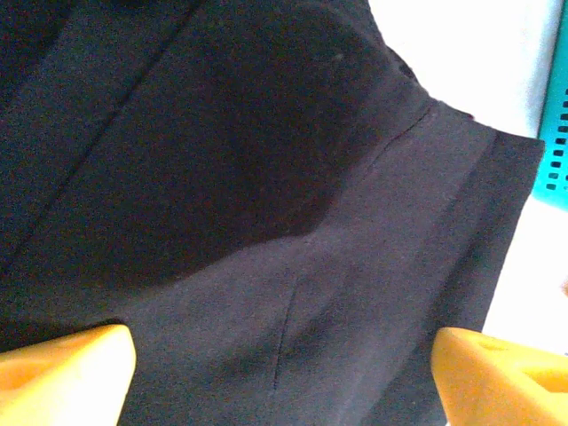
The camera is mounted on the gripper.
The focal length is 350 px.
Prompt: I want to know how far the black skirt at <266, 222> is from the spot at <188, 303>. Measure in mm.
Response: 34 mm

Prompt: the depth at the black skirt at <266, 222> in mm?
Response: 111 mm

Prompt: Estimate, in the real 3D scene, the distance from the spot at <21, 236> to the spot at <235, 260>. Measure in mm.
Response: 54 mm

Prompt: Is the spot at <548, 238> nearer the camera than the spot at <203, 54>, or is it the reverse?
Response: the spot at <203, 54>

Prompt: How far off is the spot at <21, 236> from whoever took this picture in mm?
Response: 75 mm

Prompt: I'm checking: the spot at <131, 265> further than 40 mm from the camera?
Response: yes

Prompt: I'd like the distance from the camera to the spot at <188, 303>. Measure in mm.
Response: 101 mm

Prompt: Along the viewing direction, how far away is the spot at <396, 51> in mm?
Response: 155 mm

